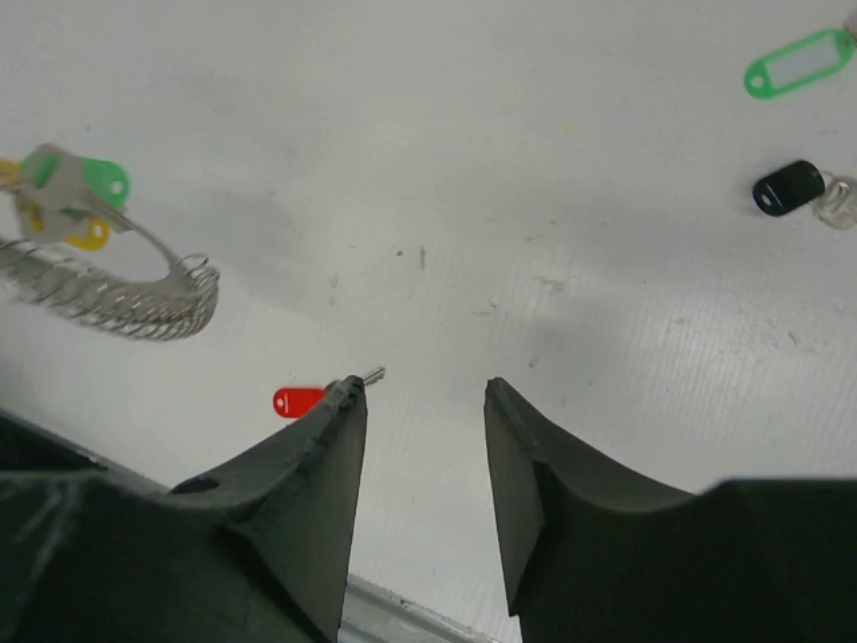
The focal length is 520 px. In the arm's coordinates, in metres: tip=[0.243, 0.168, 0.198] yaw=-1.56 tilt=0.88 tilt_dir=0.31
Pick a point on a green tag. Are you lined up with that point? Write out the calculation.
Green tag: pixel (817, 56)
Where the gripper would land if lowered straight down: (527, 338)
Gap right in the picture ≈ 0.148 m
Gap up in the picture ≈ 0.149 m
Picture right, in the arm's axes = (cos(yaw), sin(yaw)) = (cos(-1.56), sin(-1.56)) = (0.011, -1.000)
Picture up, in the arm's axes = (-sin(yaw), cos(yaw)) = (1.000, 0.011)
Move = gap right · picture right + gap up · picture up = 0.148 · (0.011, -1.000) + 0.149 · (1.000, 0.011) = (0.151, -0.146) m
Goal = tip + move = (0.243, 0.168) + (0.151, -0.146) = (0.394, 0.022) m
Distance to move = √(0.151² + (-0.146)²) = 0.210 m
Lined up (within 0.02 m)? 0.210 ≥ 0.02, so no
